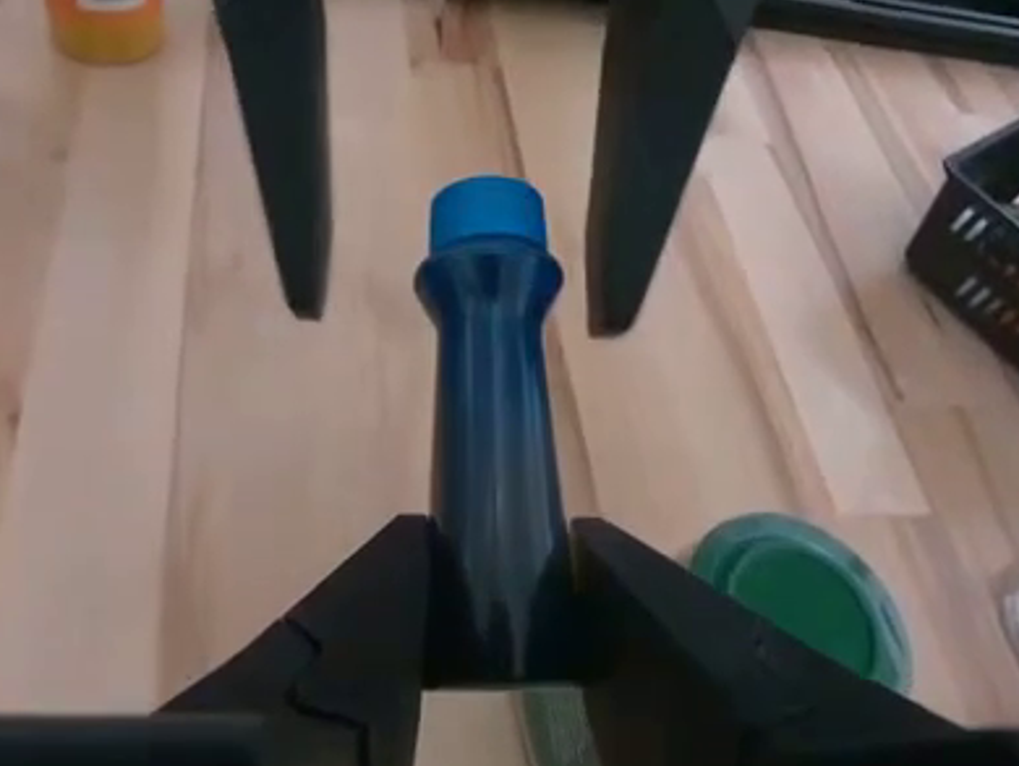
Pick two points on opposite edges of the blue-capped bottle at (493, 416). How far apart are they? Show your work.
True span ≈ 6.3 cm
Opposite edges: (485, 178), (502, 682)
Apparent span = √((502 − 485)² + (682 − 178)²) = 504 px
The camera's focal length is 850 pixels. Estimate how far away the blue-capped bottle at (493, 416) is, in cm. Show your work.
Distance = focal length × true span / apparent span = 850 × 6.3 / 504 = 10.6 cm
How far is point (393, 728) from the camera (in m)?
0.074
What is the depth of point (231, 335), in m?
0.291
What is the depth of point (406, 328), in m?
0.309
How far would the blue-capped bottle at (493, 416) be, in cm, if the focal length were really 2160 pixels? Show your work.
Distance = focal length × true span / apparent span = 2160 × 6.3 / 504 = 27.0 cm
